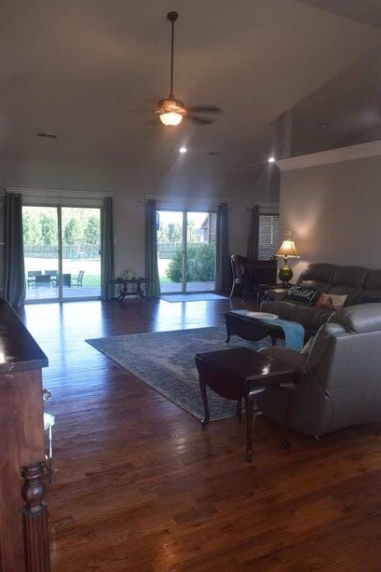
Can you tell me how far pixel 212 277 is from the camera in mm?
10827

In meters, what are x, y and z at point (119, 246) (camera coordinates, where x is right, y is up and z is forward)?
(-1.53, 0.85, 9.45)

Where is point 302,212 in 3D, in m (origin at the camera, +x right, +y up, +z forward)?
(1.92, 1.26, 7.52)

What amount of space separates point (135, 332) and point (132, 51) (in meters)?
3.64

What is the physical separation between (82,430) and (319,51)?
5.49 metres

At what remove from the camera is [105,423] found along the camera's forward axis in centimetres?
333

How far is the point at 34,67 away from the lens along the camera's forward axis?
212 inches

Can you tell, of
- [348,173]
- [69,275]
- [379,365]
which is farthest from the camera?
[69,275]

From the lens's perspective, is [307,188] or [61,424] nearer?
[61,424]

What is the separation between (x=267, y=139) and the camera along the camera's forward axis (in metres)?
8.18

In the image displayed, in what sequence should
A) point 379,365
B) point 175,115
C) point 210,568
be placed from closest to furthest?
point 210,568 → point 379,365 → point 175,115

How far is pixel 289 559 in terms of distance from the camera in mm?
1942

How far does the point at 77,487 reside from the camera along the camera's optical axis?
249cm

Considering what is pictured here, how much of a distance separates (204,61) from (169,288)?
18.0ft

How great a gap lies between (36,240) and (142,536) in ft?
24.6

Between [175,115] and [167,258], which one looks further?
[167,258]

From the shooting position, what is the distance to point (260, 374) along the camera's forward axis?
2771mm

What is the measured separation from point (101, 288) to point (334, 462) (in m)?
7.24

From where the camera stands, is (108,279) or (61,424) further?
(108,279)

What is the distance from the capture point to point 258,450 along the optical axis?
2.93 meters

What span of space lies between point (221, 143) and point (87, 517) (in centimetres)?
713

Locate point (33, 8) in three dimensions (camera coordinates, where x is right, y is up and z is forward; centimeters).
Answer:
(-162, 285, 454)

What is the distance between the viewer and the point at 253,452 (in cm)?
291
